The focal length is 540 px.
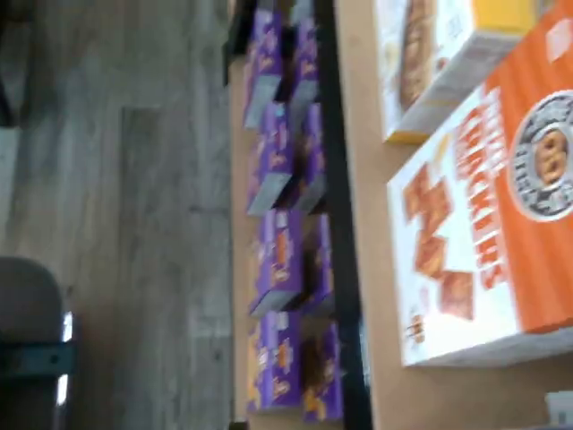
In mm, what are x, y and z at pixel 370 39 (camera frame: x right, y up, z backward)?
(65, 158, -464)

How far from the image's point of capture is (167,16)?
130.8 cm

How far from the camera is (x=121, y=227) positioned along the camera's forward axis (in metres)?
1.097

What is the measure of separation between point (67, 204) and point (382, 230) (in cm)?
85.7

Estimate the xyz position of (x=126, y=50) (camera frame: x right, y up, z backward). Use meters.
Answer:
(-0.384, 0.399, -1.247)

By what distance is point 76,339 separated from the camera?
1.002 m

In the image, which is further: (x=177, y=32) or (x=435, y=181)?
(x=177, y=32)

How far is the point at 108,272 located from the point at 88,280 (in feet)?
0.130

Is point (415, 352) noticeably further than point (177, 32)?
No

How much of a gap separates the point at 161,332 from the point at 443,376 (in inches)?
30.03

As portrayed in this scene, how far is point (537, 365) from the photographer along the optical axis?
0.396 meters

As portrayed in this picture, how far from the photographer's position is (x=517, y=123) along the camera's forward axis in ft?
0.873

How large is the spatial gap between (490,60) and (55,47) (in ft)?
3.693

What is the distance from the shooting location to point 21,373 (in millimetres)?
639

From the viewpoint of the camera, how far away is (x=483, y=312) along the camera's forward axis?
0.284 meters

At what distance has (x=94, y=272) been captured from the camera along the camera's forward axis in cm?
105.2

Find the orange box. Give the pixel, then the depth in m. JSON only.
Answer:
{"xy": [483, 225], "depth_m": 0.287}

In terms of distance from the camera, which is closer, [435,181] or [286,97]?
[435,181]
